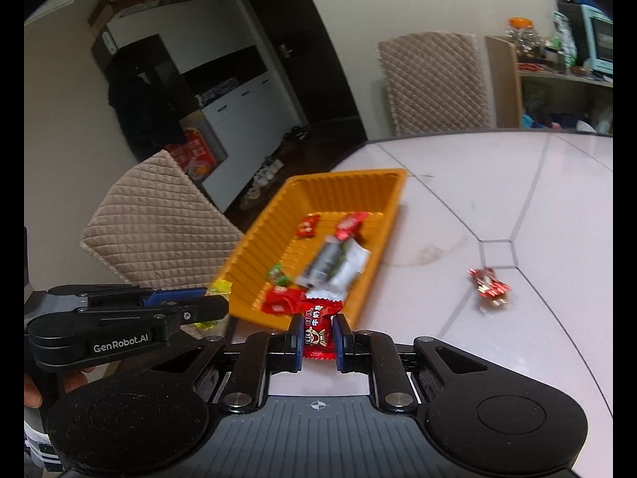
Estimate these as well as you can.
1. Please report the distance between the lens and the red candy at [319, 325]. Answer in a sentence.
It's 13.9 centimetres away.
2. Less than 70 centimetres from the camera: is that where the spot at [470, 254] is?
Yes.
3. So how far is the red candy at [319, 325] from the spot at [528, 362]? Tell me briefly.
About 22.7 centimetres, straight-line.
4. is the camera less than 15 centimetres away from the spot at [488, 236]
No.
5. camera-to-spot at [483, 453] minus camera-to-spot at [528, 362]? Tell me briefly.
Close to -16.4 centimetres.
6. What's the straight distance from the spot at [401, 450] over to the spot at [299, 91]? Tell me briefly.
Estimated: 334.3 centimetres.
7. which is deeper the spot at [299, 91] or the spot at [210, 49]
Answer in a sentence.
The spot at [299, 91] sits farther back.
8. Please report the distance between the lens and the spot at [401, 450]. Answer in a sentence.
I'd say 4.1 centimetres.
